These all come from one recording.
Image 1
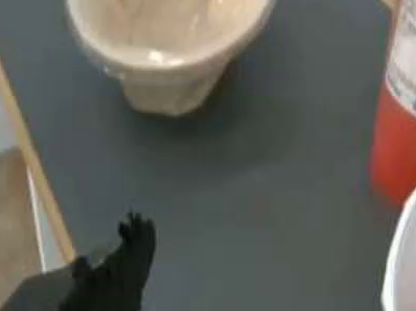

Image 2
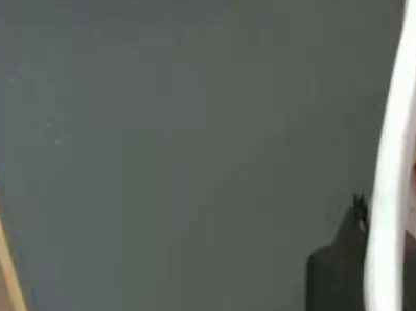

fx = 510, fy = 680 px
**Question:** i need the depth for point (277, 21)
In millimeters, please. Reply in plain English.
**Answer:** It's about 254 millimeters away.

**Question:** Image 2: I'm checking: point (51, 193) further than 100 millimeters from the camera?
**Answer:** yes

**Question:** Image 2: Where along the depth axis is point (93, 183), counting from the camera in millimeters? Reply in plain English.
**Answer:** Looks like 227 millimeters.

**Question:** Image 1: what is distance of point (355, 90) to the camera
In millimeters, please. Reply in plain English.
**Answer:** Maybe 476 millimeters.

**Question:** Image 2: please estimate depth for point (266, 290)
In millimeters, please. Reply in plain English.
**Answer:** Approximately 201 millimeters.

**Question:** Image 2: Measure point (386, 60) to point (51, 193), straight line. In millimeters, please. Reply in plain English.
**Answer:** roughly 157 millimeters

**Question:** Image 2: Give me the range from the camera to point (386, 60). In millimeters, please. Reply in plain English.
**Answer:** I'd estimate 241 millimeters.

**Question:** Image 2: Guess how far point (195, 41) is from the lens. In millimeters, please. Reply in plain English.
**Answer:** Its depth is about 252 millimeters.

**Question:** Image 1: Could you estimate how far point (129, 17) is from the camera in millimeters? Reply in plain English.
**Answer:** 456 millimeters from the camera.

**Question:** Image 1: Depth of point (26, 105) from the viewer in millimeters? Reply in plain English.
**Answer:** Around 446 millimeters.

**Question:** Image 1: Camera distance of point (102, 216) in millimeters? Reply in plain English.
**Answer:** Roughly 371 millimeters from the viewpoint.

